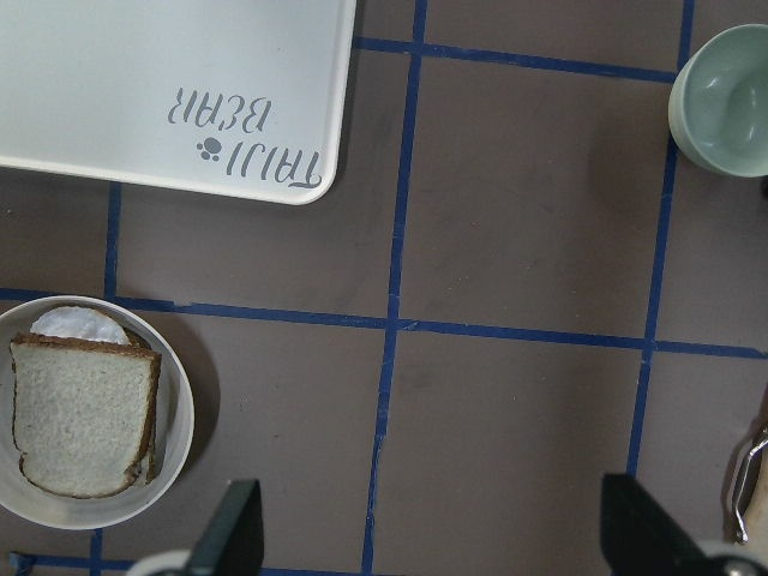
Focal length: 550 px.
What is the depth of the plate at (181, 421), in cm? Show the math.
True size ~ 20.3 cm
Edge pixels: (97, 299), (97, 528)
Size in the image = 528 - 299 = 229 px
Depth = focal length * true size / size in the image = 550 * 20.3 / 229 = 48.8 cm
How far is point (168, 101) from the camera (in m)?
0.469
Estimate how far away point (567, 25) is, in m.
0.485
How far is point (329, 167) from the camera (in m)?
0.479
